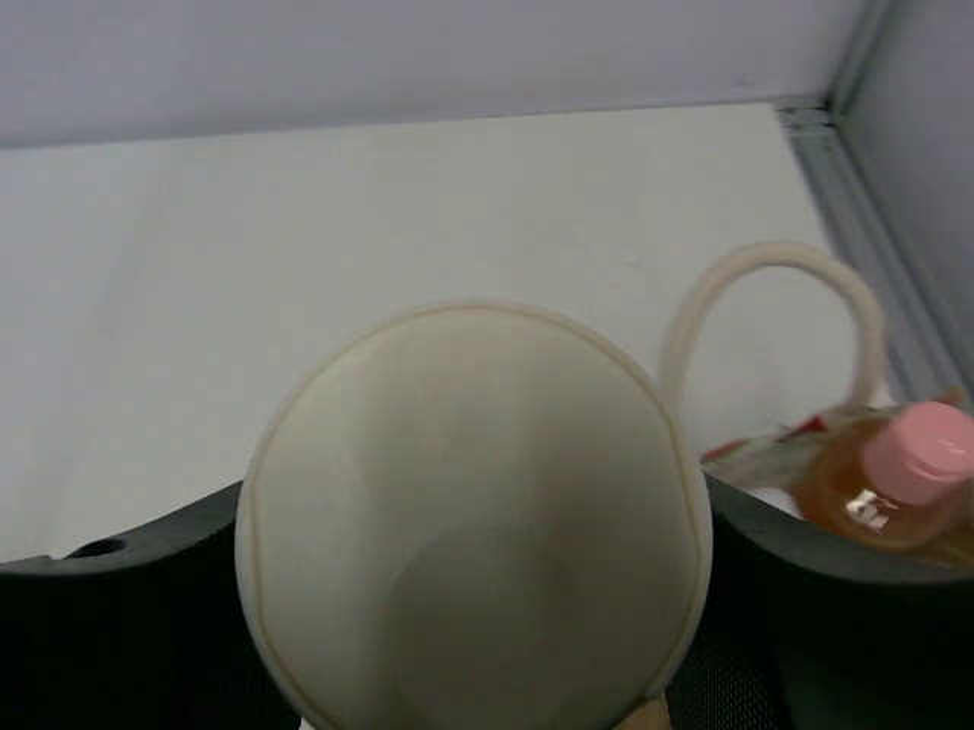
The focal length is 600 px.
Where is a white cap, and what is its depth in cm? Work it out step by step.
Location: (475, 520)
Endpoints: (239, 517), (709, 517)
Size in pixels = 709 − 239 = 470 px
Actual size ≈ 6.7 cm
Depth = focal length × actual size ÷ size in pixels = 600 × 6.7 ÷ 470 = 8.6 cm
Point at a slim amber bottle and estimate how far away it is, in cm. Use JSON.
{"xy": [888, 485], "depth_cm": 23.0}
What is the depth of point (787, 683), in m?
0.066
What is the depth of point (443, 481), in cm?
8.8
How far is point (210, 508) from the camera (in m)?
0.095
